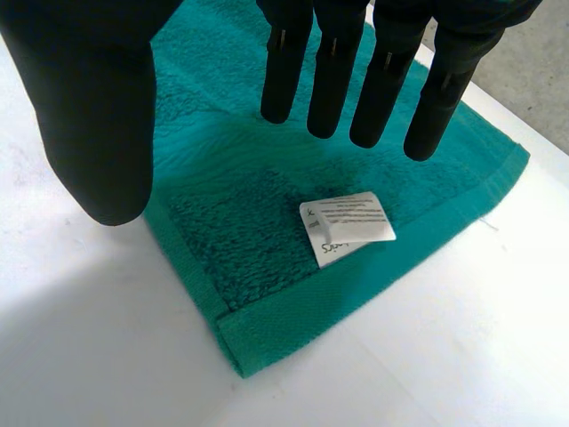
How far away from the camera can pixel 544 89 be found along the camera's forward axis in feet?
1.61

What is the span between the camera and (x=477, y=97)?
1.645 feet

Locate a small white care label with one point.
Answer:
(348,224)

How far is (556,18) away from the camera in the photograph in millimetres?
453

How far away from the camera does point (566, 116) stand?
0.49m

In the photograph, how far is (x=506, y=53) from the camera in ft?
1.64

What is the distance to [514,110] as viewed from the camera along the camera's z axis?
0.52 meters

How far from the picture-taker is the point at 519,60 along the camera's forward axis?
1.619 ft

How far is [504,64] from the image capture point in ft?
1.66
